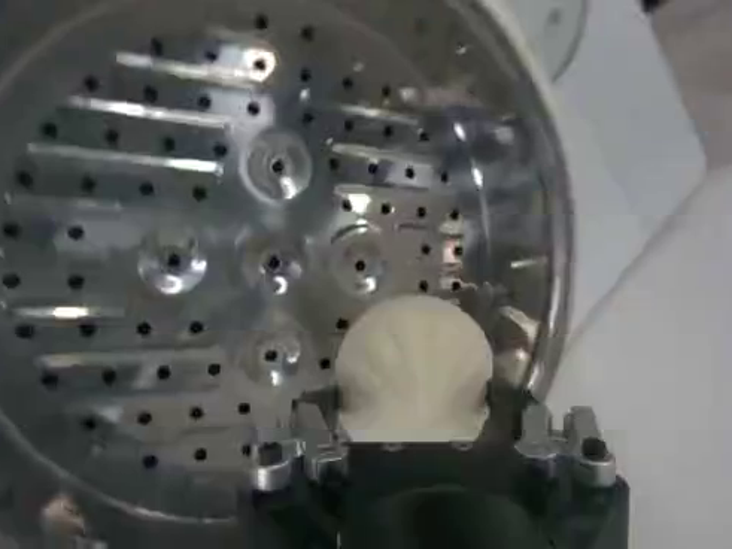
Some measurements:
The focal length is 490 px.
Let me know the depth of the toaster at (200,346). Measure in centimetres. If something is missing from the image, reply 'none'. none
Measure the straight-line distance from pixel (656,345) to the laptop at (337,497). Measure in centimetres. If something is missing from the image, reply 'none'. none
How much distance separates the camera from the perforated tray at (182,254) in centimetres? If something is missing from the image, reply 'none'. 25.1 cm
